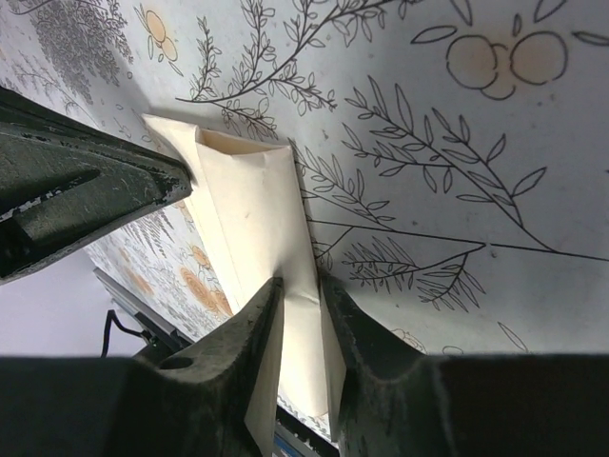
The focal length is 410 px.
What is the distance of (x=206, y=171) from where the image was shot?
0.482ft

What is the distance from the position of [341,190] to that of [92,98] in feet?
0.54

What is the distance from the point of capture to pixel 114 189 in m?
0.17

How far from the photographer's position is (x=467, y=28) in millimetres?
67

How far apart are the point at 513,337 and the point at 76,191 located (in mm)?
159

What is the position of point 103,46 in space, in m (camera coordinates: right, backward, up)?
(-0.082, -0.168, 0.075)

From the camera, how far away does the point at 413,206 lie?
9.9cm

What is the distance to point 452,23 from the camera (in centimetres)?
6.8

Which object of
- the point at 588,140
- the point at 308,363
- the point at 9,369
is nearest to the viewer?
the point at 9,369

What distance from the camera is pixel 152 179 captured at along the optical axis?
6.60 inches

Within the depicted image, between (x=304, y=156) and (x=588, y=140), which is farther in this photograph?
(x=304, y=156)

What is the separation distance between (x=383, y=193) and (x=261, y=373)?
52 millimetres

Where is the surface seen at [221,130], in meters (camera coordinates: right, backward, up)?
(-0.028, -0.141, 0.033)

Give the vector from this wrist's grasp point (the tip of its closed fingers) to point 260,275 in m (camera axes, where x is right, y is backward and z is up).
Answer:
(-0.016, -0.011, 0.002)

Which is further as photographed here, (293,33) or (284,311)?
(284,311)

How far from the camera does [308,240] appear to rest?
140 mm

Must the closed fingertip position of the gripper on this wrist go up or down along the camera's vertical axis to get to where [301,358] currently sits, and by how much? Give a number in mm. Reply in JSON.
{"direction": "down", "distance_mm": 38}

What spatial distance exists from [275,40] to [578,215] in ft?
0.25

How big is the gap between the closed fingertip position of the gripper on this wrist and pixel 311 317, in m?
0.02

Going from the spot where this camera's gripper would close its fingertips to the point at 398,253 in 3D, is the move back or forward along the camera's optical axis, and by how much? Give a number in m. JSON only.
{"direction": "back", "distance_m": 0.036}

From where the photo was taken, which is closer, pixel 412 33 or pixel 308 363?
pixel 412 33

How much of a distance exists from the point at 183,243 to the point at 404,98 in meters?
0.19

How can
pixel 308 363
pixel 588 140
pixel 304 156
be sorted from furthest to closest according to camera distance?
pixel 308 363 > pixel 304 156 > pixel 588 140

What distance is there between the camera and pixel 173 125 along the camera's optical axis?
15.9 cm

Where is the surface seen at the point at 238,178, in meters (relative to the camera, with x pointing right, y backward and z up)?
(-0.021, -0.131, 0.016)

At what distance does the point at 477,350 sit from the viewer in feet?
0.37
